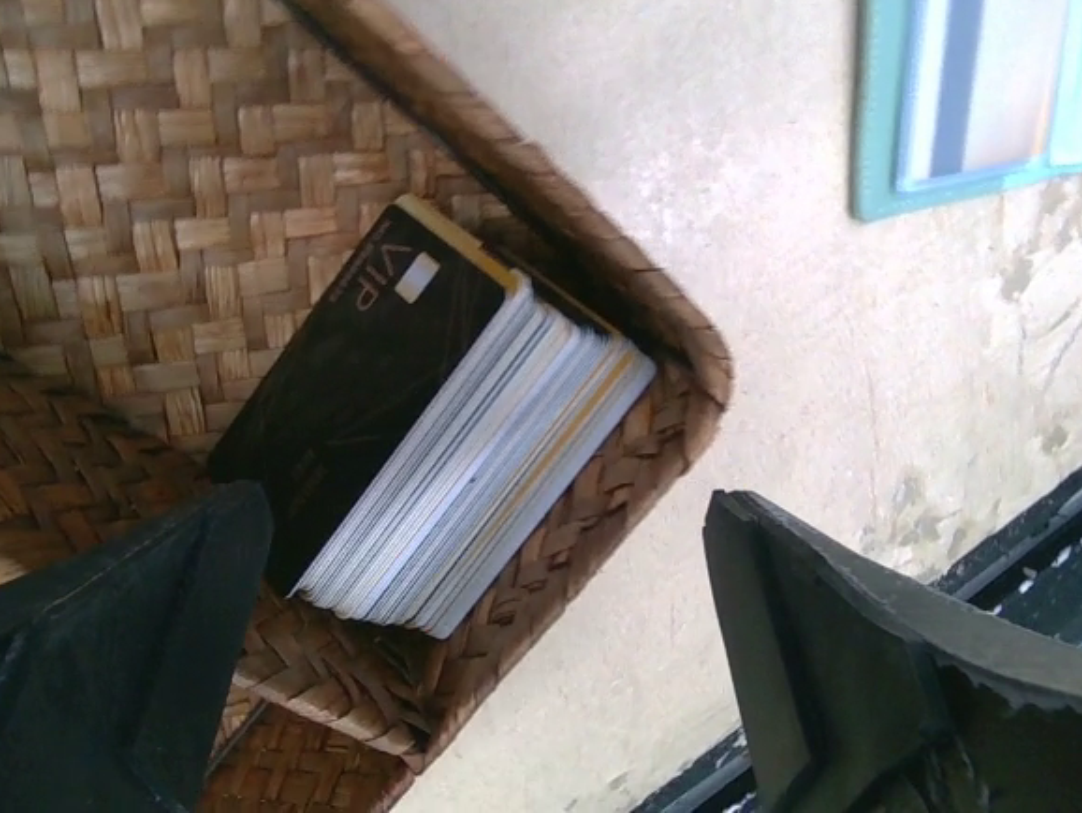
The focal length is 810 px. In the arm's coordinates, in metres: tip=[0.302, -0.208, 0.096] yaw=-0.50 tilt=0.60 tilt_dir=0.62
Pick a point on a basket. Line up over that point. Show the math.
Basket: at (75, 143)
Where the gripper would land: (448, 434)
Offset right in the picture ≈ -0.074 m
Offset up in the picture ≈ 0.061 m
Picture right, in the arm's axes = (cos(yaw), sin(yaw)) = (cos(-0.50), sin(-0.50)) = (0.878, -0.479)
Picture up, in the arm's axes = (-sin(yaw), cos(yaw)) = (0.479, 0.878)
Move = offset right · picture right + offset up · picture up = -0.074 · (0.878, -0.479) + 0.061 · (0.479, 0.878) = (-0.036, 0.089) m
Target = tip + move = (0.302, -0.208) + (-0.036, 0.089) = (0.266, -0.119) m
Length of the move = √((-0.036)² + 0.089²) = 0.096 m
Lined up before the move (within 0.02 m)? 0.096 ≥ 0.02, so no
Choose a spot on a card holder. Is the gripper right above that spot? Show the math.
Card holder: at (1058, 25)
Where the gripper would land: (448, 434)
Offset right in the picture ≈ 0.206 m
Offset up in the picture ≈ 0.097 m
Picture right, in the arm's axes = (cos(yaw), sin(yaw)) = (cos(-0.50), sin(-0.50)) = (0.878, -0.479)
Picture up, in the arm's axes = (-sin(yaw), cos(yaw)) = (0.479, 0.878)
Move = offset right · picture right + offset up · picture up = 0.206 · (0.878, -0.479) + 0.097 · (0.479, 0.878) = (0.227, -0.014) m
Target = tip + move = (0.302, -0.208) + (0.227, -0.014) = (0.529, -0.222) m
Length of the move = √(0.227² + (-0.014)²) = 0.227 m
Lined up (within 0.02 m)? 0.227 ≥ 0.02, so no
